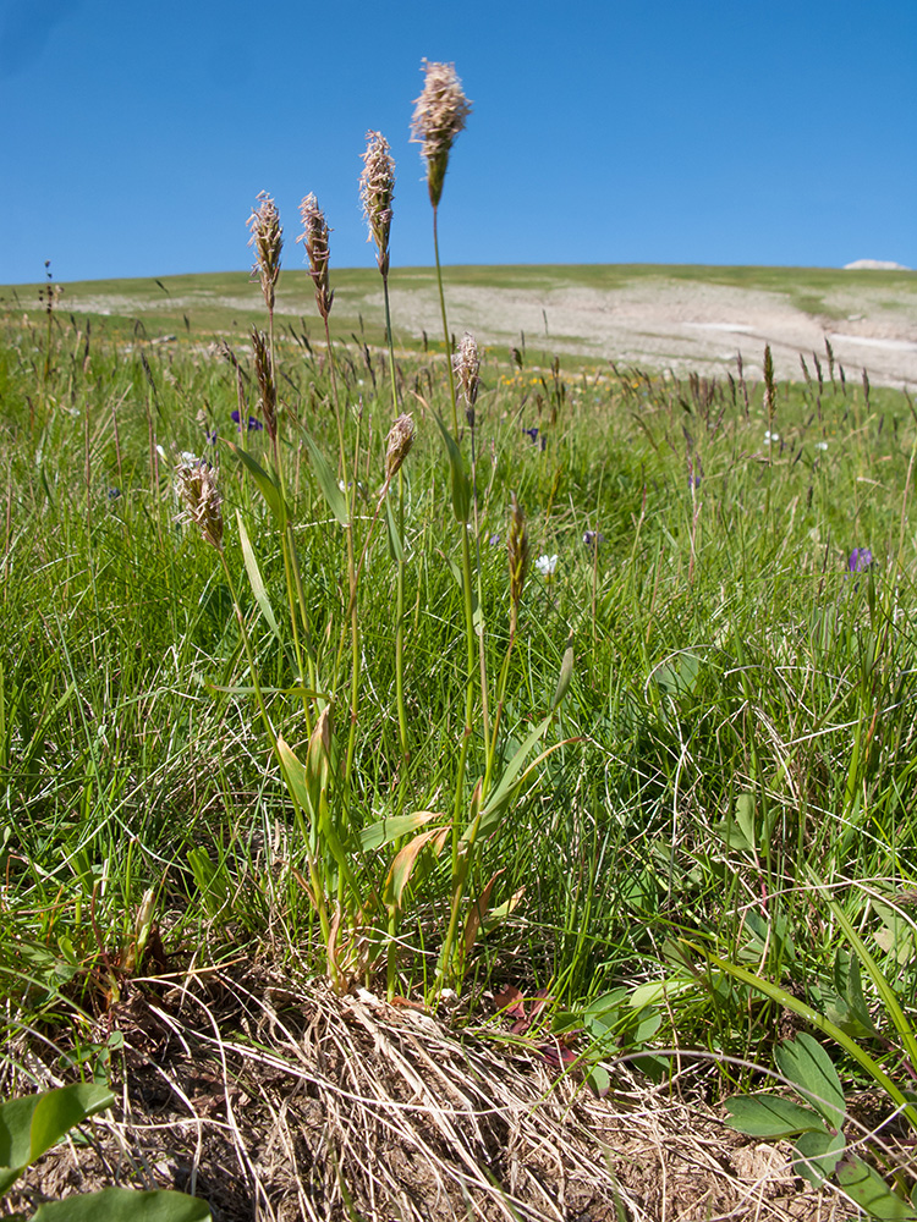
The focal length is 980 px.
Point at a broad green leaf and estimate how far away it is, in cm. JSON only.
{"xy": [256, 577], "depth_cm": 23.0}
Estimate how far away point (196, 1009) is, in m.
0.235
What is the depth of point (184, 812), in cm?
27.5
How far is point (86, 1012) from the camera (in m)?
0.224
